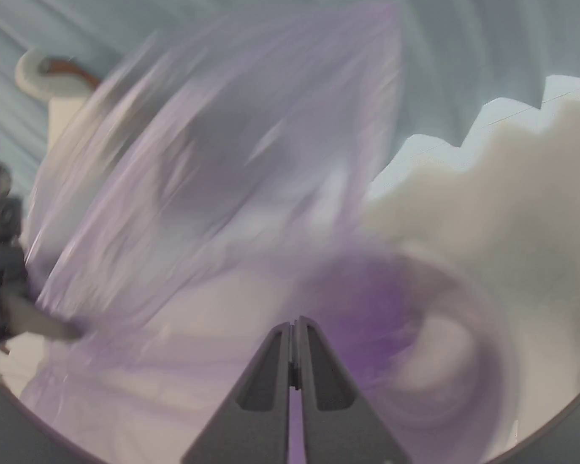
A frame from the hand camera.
What's the depth to the spot at (411,80) in mm?
291 mm

Distance, the spot at (349,18) to the spot at (411,80) in mm?
147 mm

For this image, determine the depth of the spot at (349,18). Use mm.
243 mm

Determine the distance from the spot at (407,112) to the spot at (174,60). Use mm.
472 mm

